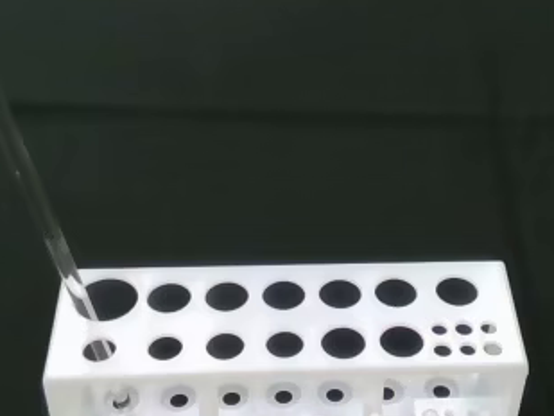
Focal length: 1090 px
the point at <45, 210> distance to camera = 20.1 in
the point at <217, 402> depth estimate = 21.0 in
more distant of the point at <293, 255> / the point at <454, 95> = the point at <454, 95>
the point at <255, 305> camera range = 21.9 in
